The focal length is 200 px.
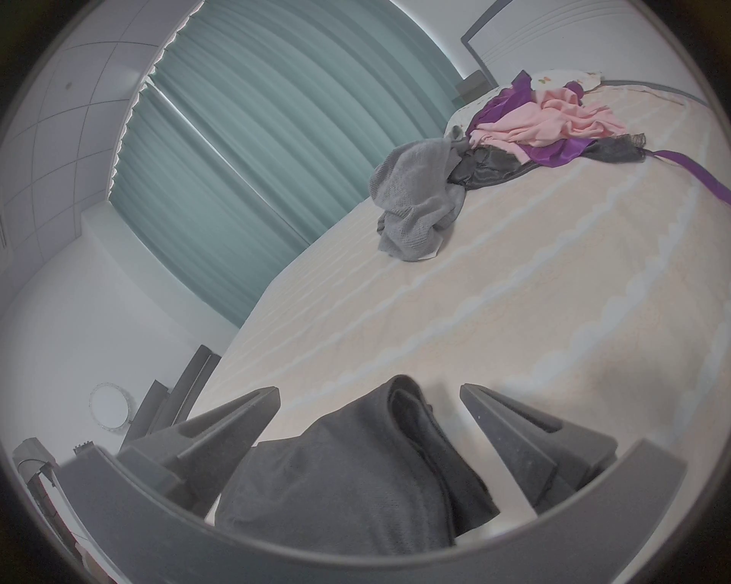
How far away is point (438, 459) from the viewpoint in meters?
0.09

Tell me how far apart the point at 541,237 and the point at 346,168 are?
1.43 meters

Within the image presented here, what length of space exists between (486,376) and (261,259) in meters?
1.96

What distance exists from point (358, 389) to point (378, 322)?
0.08 m

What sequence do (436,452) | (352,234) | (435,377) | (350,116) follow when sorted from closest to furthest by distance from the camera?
(436,452)
(435,377)
(352,234)
(350,116)

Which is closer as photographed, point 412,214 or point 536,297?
point 536,297

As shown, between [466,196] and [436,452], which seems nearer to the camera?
[436,452]

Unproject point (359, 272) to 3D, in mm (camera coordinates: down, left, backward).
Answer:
(-36, 9, -359)

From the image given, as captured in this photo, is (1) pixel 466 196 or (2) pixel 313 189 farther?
(2) pixel 313 189

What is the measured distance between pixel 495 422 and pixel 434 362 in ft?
0.28

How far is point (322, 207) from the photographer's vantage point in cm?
143.6

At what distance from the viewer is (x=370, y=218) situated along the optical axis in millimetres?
625

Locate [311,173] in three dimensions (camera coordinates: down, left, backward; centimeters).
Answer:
(-86.3, 39.1, -128.0)

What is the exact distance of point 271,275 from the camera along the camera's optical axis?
183.0 centimetres

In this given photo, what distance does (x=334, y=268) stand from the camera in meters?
0.49

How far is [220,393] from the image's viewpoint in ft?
1.55

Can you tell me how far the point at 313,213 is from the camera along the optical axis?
4.809 ft

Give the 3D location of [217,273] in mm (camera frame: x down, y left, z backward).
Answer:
(-199, 1585, -1823)

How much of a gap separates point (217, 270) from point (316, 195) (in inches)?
53.94

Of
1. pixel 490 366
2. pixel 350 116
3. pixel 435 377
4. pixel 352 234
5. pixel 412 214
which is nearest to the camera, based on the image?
pixel 490 366

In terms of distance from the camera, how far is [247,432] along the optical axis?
5.9 cm

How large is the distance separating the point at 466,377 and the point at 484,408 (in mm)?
53

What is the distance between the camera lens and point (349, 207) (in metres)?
1.43
